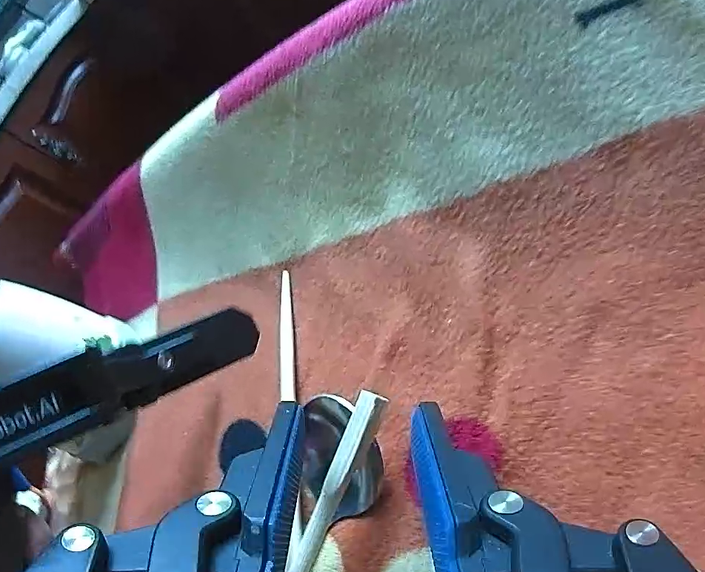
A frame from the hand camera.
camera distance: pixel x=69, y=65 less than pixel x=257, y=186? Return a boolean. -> False
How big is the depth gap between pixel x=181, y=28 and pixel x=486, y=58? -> My estimate is 29.7 inches.
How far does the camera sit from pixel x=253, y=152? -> It's 8.7 inches away.
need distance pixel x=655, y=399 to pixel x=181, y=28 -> Somewhere around 44.5 inches.
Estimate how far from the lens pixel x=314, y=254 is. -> Maybe 7.9 inches.
